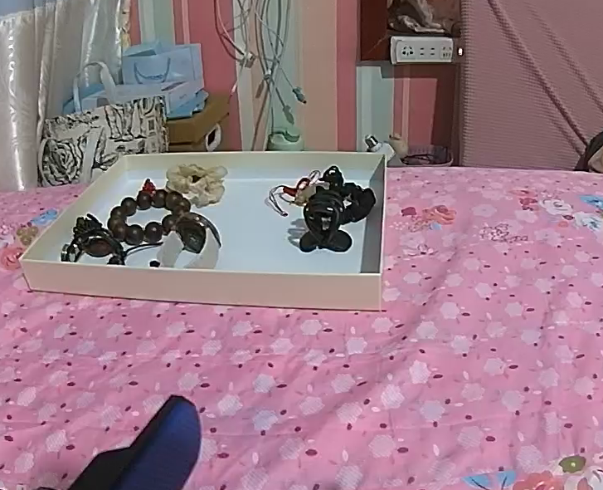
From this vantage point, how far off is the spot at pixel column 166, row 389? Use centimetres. The distance from the camera to the spot at pixel column 166, row 389 is 33.1 cm.
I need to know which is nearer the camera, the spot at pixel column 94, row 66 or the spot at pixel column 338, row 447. For the spot at pixel column 94, row 66 versus the spot at pixel column 338, row 447, closer to the camera is the spot at pixel column 338, row 447.
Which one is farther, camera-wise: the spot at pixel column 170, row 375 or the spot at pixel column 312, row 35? Between the spot at pixel column 170, row 375 and the spot at pixel column 312, row 35, the object deeper in the scene is the spot at pixel column 312, row 35.
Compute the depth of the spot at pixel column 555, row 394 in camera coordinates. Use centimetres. The estimated depth of the spot at pixel column 555, row 394 from the camera is 28.9 cm.
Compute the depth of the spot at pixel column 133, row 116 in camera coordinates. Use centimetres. In this image, the depth of the spot at pixel column 133, row 116 is roughly 84.9 cm.
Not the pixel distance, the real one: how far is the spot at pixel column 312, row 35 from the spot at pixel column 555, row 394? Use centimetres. Between the spot at pixel column 312, row 35 and the spot at pixel column 555, row 394, the distance is 103.8 cm.
